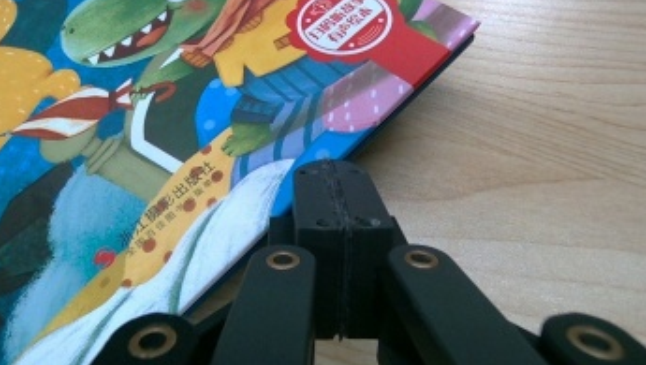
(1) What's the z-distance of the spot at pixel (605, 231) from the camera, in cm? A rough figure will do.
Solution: Roughly 12 cm from the viewpoint.
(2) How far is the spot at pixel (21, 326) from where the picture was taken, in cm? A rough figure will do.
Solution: Roughly 9 cm.
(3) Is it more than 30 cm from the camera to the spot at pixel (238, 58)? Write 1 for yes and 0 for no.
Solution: 0
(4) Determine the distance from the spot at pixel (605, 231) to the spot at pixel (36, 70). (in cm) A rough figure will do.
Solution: Straight line: 19 cm.
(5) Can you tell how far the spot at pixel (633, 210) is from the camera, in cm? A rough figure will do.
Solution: Its depth is about 12 cm.
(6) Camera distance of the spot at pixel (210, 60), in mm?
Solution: About 130 mm.
